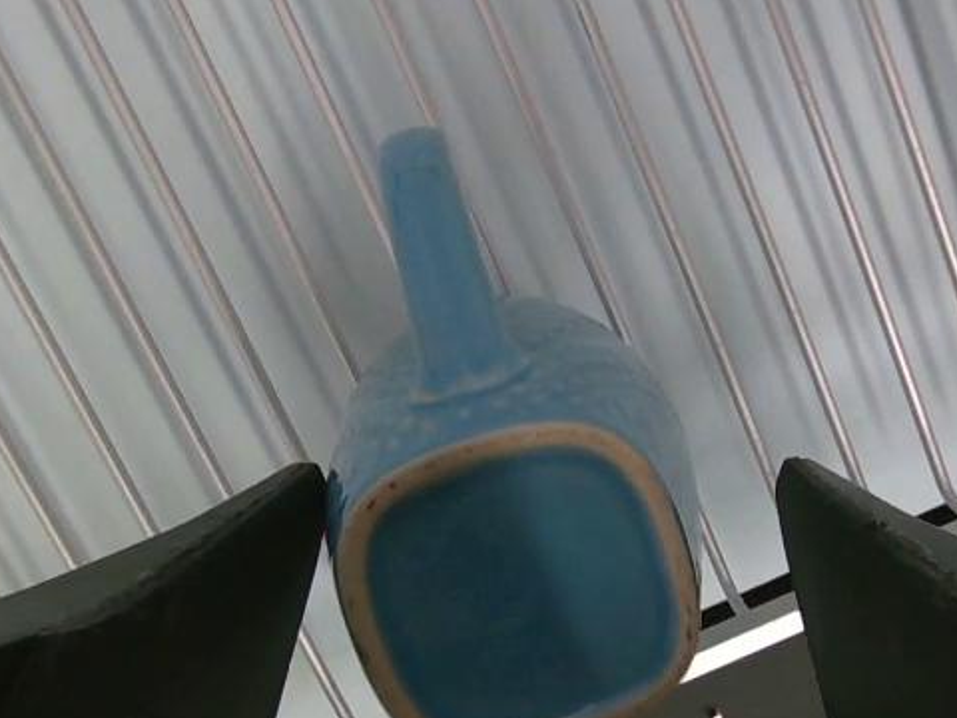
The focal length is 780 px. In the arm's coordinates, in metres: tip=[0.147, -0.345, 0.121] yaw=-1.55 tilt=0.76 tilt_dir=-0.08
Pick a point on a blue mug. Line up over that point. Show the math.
Blue mug: at (515, 501)
Where the gripper would land: (549, 479)
Error right in the image ≈ -0.008 m
Error up in the image ≈ 0.006 m, ignoring height (the point only appears below the landing spot because of the viewpoint)
Image right, in the arm's axes = (cos(yaw), sin(yaw)) = (cos(-1.55), sin(-1.55)) = (0.021, -1.000)
Image up, in the arm's axes = (-sin(yaw), cos(yaw)) = (1.000, 0.021)
Move = error right × image right + error up × image up = -0.008 × (0.021, -1.000) + 0.006 × (1.000, 0.021) = (0.006, 0.008) m
New position = tip + move = (0.147, -0.345) + (0.006, 0.008) = (0.153, -0.337) m
Length of the move = √(0.006² + 0.008²) = 0.010 m
Lined up to begin with (within 0.02 m)? 0.010 < 0.02, so yes
